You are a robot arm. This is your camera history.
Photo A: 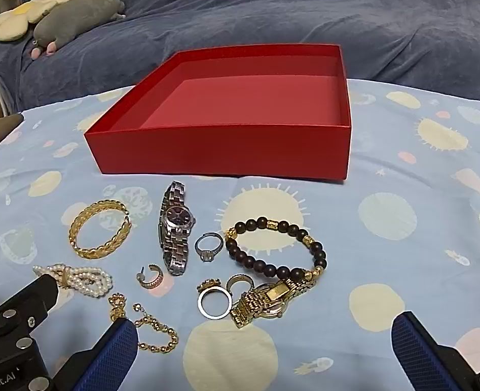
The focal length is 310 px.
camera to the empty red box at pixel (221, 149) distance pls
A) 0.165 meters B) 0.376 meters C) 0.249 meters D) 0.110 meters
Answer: C
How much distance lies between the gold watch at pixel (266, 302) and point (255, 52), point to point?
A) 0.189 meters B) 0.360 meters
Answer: B
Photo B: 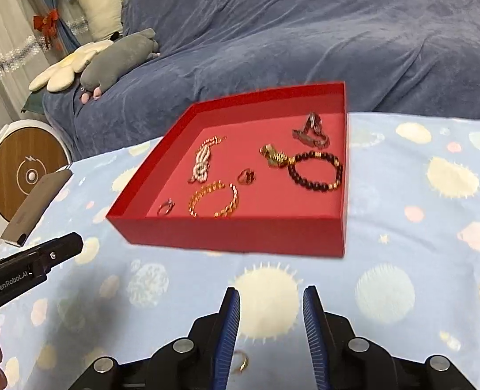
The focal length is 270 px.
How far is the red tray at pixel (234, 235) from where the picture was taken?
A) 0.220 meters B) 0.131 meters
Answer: A
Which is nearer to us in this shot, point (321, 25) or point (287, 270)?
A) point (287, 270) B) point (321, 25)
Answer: A
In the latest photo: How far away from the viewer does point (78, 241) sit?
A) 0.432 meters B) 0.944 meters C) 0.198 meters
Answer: C
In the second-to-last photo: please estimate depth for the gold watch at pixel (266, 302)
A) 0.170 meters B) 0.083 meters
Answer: A
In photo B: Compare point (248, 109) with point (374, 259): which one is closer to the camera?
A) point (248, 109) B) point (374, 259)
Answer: B
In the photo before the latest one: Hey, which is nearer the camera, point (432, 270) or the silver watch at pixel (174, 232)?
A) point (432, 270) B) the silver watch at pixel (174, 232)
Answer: A
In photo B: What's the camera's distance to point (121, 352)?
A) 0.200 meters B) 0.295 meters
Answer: A
